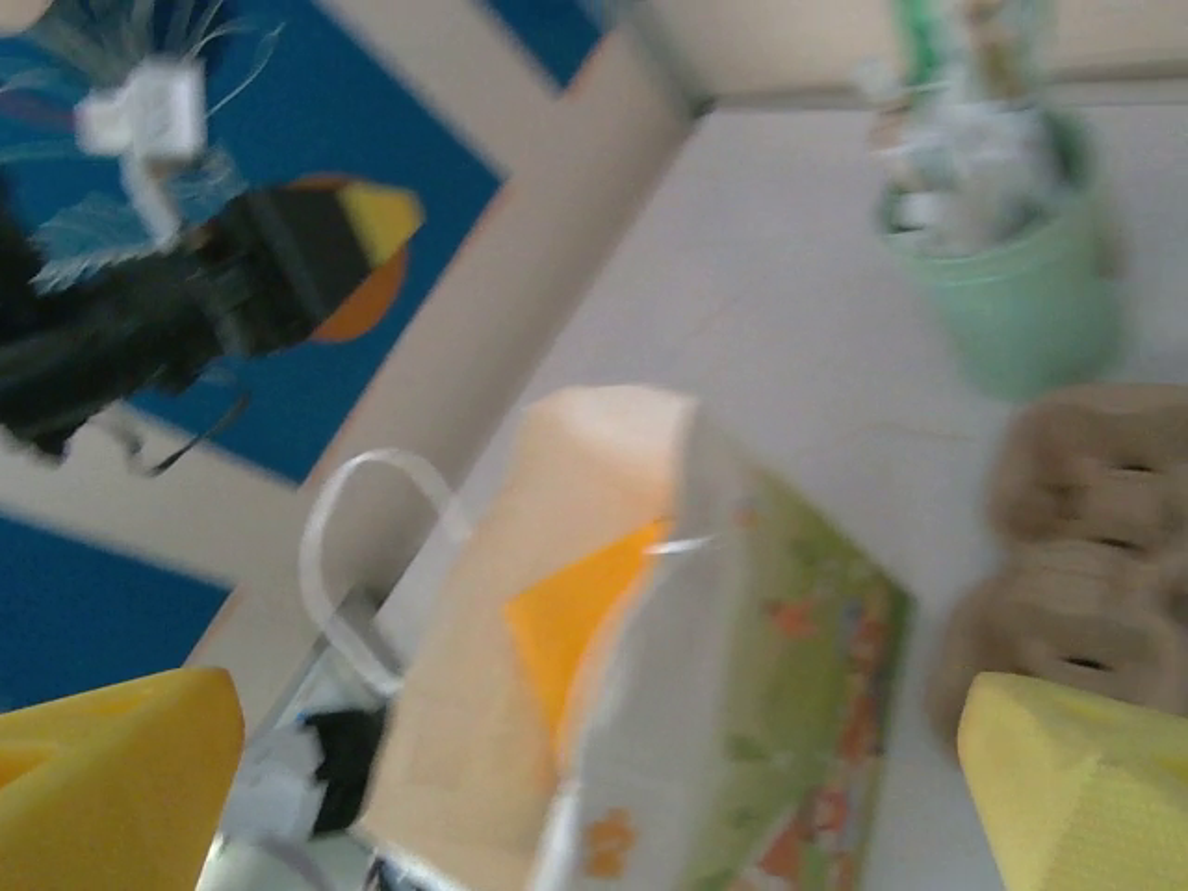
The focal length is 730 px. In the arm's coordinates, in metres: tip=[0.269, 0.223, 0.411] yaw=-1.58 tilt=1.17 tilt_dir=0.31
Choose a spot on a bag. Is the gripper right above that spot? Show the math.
Bag: pixel (732, 697)
Going straight down, the gripper lands at: (1074, 878)
Error right in the picture: about -0.083 m
Error up in the picture: about 0.059 m
Picture right, in the arm's axes = (cos(yaw), sin(yaw)) = (cos(-1.58), sin(-1.58)) = (-0.009, -1.000)
Picture up, in the arm's axes = (-sin(yaw), cos(yaw)) = (1.000, -0.009)
Move = error right * picture right + error up * picture up = -0.083 * (-0.009, -1.000) + 0.059 * (1.000, -0.009) = (0.060, 0.082) m
Goal = tip + move = (0.269, 0.223) + (0.060, 0.082) = (0.329, 0.305) m
Length of the move = sqrt(0.060^2 + 0.082^2) = 0.102 m
Lined up (within 0.02 m)? 0.102 >= 0.02, so no
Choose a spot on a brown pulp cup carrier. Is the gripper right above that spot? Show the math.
Brown pulp cup carrier: pixel (1083, 607)
Going straight down, the gripper lands at: (1074, 878)
Error right in the picture: about 0.048 m
Error up in the picture: about 0.103 m
Picture right, in the arm's axes = (cos(yaw), sin(yaw)) = (cos(-1.58), sin(-1.58)) = (-0.009, -1.000)
Picture up, in the arm's axes = (-sin(yaw), cos(yaw)) = (1.000, -0.009)
Move = error right * picture right + error up * picture up = 0.048 * (-0.009, -1.000) + 0.103 * (1.000, -0.009) = (0.103, -0.049) m
Goal = tip + move = (0.269, 0.223) + (0.103, -0.049) = (0.372, 0.174) m
Length of the move = sqrt(0.103^2 + (-0.049)^2) = 0.114 m
Lined up (within 0.02 m)? 0.114 >= 0.02, so no
